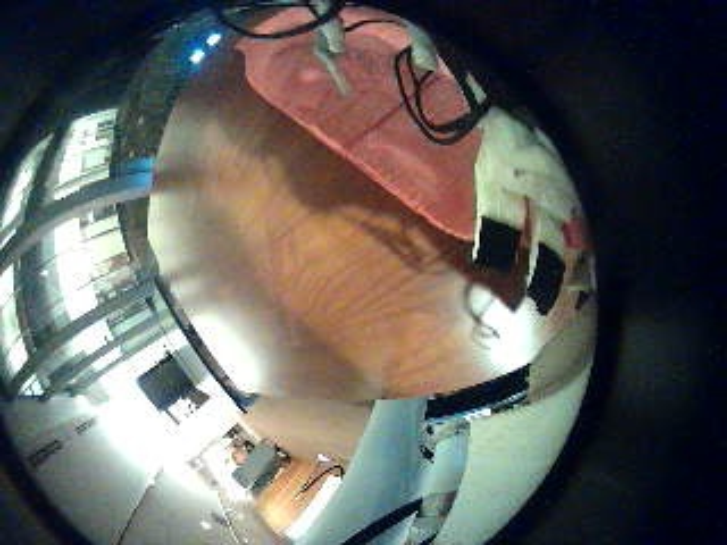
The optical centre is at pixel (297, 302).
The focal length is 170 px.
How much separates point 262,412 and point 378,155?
3.870 metres

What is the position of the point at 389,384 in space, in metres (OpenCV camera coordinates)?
(0.105, 0.093, 0.164)

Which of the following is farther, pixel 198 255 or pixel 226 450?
pixel 226 450

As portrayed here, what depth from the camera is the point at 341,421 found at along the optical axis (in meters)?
1.651

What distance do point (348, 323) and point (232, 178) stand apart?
20.5 centimetres

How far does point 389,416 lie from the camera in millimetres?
802

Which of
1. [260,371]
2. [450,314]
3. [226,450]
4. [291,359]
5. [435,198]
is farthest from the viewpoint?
[226,450]

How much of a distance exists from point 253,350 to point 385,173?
30.9 cm

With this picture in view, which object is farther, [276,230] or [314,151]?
[276,230]

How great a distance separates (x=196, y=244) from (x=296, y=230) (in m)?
0.209

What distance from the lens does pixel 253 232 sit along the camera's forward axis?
18.0cm

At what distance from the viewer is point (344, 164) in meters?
0.102

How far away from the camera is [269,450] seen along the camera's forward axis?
163.92 inches

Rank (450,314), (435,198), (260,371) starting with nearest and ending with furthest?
(435,198) < (450,314) < (260,371)

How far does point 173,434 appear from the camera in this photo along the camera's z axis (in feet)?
12.039

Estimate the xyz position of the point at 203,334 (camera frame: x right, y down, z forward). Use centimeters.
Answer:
(-26.1, 9.3, 44.2)

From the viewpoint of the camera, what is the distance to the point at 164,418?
361.8 centimetres

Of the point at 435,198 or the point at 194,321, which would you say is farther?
the point at 194,321

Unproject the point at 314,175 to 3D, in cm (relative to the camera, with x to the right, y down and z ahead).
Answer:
(1.5, -10.3, 11.8)

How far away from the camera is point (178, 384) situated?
150.36 inches

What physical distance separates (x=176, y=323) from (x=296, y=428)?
9.251 ft

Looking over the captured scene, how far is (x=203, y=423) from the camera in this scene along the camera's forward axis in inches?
188.11

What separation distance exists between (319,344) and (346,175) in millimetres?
171
